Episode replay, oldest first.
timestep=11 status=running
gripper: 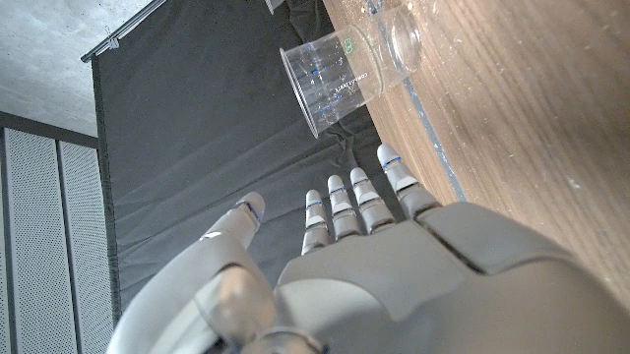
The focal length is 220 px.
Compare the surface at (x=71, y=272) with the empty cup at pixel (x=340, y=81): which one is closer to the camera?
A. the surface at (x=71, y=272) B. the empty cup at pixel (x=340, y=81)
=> B
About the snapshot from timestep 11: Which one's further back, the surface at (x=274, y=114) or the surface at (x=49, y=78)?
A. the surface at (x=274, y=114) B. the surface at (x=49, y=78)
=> B
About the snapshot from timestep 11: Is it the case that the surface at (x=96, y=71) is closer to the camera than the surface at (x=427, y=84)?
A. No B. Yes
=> A
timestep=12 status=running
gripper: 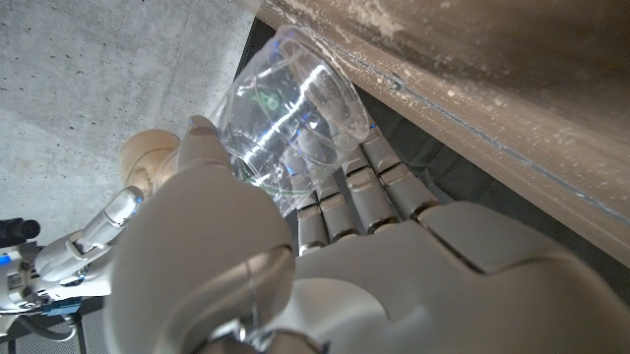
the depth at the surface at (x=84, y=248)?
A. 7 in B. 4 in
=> A
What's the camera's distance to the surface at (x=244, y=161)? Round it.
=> 4 in.
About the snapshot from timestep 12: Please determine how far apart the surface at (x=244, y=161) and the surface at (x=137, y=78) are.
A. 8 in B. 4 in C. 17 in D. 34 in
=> D
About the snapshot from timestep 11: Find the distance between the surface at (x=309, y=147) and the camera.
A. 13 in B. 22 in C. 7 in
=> B
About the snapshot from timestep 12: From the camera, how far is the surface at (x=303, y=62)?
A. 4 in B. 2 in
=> A
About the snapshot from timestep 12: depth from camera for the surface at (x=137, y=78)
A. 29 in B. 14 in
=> A
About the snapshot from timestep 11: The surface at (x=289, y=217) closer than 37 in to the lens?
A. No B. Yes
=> B
